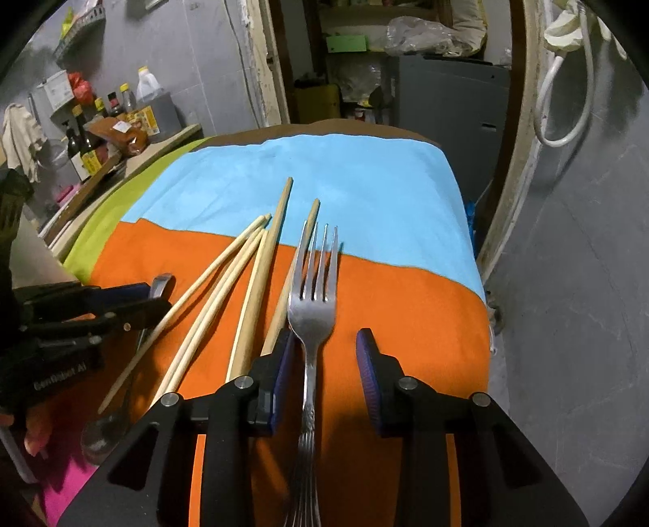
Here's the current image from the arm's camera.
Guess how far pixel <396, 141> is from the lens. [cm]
about 24.5 centimeters
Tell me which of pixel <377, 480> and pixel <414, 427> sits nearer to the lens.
pixel <414, 427>
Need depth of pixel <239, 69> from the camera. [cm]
about 45.3 centimeters
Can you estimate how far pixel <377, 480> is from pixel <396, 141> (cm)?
about 29.5 centimeters
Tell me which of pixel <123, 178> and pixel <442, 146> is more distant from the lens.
pixel <442, 146>
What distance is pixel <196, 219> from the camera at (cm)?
about 20.0 centimeters
